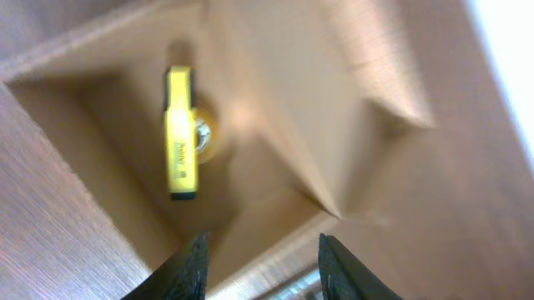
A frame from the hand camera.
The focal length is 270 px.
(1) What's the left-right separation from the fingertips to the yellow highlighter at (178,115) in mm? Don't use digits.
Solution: Left: seventy-nine millimetres
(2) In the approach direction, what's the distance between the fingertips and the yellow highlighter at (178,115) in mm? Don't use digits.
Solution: One hundred sixty-four millimetres
